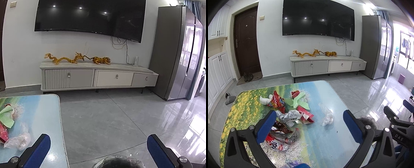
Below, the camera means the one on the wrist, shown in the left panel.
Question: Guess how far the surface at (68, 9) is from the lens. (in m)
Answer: Maybe 1.169 m.

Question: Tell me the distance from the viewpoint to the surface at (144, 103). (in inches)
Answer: It's 62.7 in away.

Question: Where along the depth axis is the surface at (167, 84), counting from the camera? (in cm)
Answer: I'd say 174.3 cm.

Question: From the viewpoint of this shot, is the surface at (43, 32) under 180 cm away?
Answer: yes

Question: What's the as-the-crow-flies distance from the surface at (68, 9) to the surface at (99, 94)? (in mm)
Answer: I get 1229 mm.

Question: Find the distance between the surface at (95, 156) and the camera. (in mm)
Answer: 676 mm.

